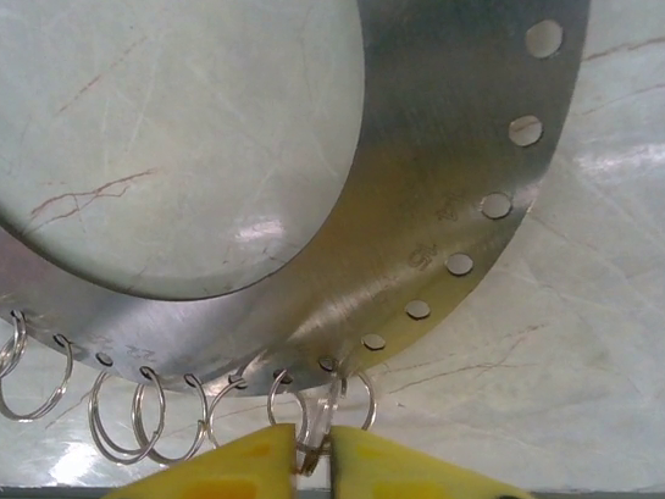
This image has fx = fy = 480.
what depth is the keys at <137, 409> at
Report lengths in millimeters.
About 115 millimeters
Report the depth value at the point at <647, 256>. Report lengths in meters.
About 0.079 meters
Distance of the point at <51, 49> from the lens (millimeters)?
About 79 millimeters
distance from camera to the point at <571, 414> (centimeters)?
About 9.7 centimeters
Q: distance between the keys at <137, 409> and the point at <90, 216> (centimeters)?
About 5.1 centimeters
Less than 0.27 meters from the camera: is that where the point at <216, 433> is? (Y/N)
Y
